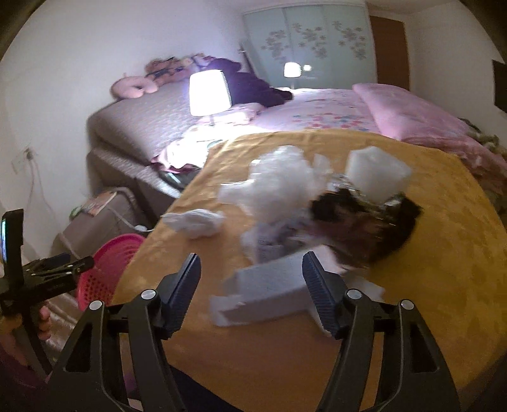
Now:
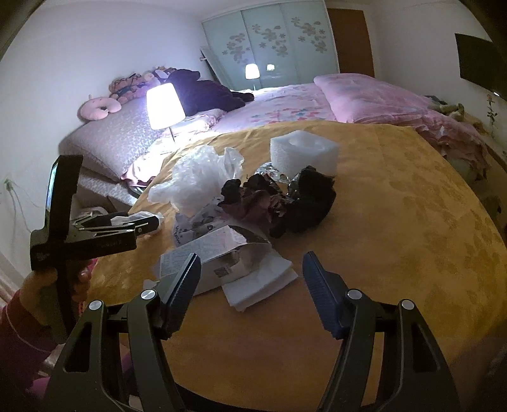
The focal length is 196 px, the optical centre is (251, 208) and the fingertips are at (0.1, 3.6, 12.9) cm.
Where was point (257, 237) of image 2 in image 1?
[352, 260]
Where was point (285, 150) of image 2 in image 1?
[368, 167]
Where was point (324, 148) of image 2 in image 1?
[404, 172]
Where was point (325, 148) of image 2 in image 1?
[404, 172]
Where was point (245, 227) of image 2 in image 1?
[339, 248]
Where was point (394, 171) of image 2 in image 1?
[448, 201]
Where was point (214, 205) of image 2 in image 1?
[300, 218]
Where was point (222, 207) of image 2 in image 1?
[318, 222]
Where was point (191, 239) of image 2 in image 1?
[280, 255]
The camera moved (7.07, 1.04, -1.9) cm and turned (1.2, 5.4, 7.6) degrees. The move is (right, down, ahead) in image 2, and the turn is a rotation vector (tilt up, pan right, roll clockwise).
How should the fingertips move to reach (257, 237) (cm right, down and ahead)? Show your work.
Match in image 1: (352, 260)
Lens distortion: too large to triangulate
Depth by eye ≈ 16.7 cm
Right of the camera = (x - centre x) × depth / focal length = (257 - 251) × 16.7 / 196 = 0.5 cm
Down from the camera = (y - centre y) × depth / focal length = (237 - 208) × 16.7 / 196 = 2.5 cm
Offset = (right, down, depth) - fingertips = (0.5, 2.5, 16.7) - (0.1, 3.6, 12.9) = (0.4, -1.1, 3.8) cm
Is that point where the fingertips would close? no
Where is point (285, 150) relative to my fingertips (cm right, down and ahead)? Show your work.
Match in image 1: (368, 167)
Lens distortion: too large to triangulate
Depth by eye ≈ 23.5 cm
Right of the camera ≈ 4.3 cm
Down from the camera ≈ -7.3 cm
Offset = (right, down, depth) - fingertips = (4.3, -7.3, 23.5) - (0.1, 3.6, 12.9) = (4.2, -10.9, 10.6) cm
Is that point where the fingertips would close? no
